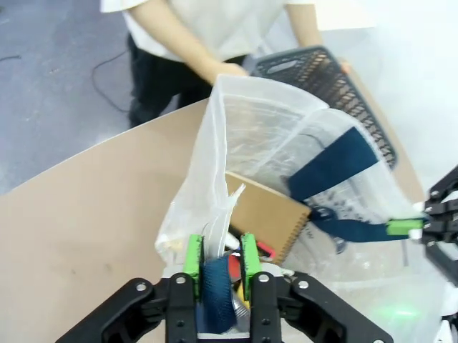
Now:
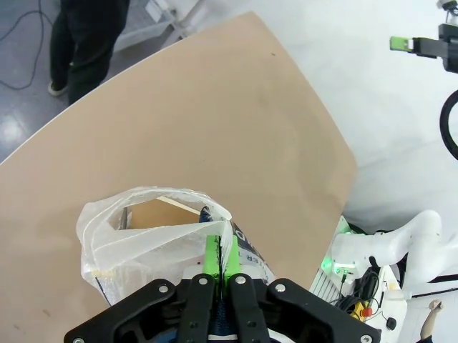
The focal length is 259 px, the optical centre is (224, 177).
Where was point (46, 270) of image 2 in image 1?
[123, 231]
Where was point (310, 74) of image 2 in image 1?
[397, 126]
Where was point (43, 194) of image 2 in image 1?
[139, 170]
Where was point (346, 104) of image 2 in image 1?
[429, 158]
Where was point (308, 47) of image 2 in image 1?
[396, 98]
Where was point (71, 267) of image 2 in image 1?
[145, 234]
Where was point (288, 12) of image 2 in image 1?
[377, 63]
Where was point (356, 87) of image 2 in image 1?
[439, 140]
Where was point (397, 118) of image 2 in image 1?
out of view
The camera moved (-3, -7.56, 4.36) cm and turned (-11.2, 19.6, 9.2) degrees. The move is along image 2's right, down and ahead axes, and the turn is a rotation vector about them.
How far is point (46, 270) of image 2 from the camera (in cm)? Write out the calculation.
Same point in image 1: (123, 231)
Lens distortion: too large to triangulate
Depth by eye ~ 27.7 cm
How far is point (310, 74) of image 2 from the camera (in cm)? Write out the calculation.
Same point in image 1: (397, 126)
Lens distortion: too large to triangulate
Depth by eye ~ 116.2 cm
